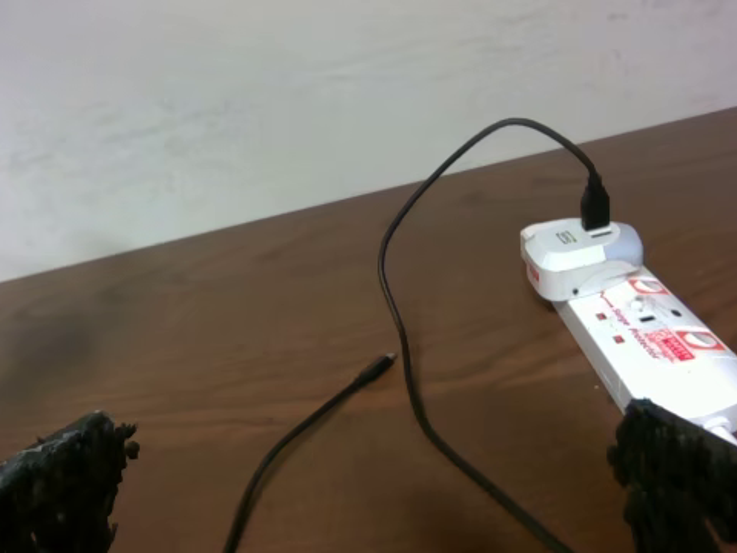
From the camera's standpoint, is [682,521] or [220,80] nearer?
[682,521]

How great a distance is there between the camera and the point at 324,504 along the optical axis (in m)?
0.275

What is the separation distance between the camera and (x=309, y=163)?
23.51 inches

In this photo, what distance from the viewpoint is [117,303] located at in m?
0.530

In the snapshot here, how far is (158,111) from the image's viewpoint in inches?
21.92

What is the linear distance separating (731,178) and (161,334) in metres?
0.544

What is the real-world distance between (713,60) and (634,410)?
24.88 inches

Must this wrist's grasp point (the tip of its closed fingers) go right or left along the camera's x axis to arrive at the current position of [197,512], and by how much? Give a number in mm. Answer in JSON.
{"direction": "left", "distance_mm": 98}

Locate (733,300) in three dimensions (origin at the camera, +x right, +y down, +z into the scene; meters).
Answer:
(0.242, 0.016, 0.333)

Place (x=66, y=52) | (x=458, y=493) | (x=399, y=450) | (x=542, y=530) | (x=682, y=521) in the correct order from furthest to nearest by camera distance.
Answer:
(x=66, y=52), (x=399, y=450), (x=458, y=493), (x=542, y=530), (x=682, y=521)

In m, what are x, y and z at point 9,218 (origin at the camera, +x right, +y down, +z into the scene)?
(-0.455, -0.073, 0.616)

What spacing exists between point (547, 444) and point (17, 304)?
0.613 meters

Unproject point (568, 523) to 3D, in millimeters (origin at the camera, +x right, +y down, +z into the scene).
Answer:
(95, 117, 237)

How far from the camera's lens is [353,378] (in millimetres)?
353

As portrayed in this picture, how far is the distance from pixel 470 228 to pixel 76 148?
46.3 centimetres

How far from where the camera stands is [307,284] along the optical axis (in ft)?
1.551

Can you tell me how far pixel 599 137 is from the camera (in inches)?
23.55

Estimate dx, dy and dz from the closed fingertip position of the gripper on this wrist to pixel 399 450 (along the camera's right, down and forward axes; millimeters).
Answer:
(21, 68, 198)

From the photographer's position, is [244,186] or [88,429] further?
[244,186]

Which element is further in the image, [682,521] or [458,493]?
[458,493]

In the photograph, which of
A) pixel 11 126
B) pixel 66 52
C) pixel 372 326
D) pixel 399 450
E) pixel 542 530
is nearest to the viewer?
pixel 542 530

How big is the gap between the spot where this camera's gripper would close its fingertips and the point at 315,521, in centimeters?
20.0

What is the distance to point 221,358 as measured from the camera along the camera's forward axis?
40.6 centimetres

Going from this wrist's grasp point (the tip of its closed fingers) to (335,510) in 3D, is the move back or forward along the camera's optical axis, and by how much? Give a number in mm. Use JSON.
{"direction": "forward", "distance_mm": 175}

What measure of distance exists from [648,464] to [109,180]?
0.644 meters

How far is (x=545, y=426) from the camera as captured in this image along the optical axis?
285mm

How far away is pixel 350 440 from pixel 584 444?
0.133 meters
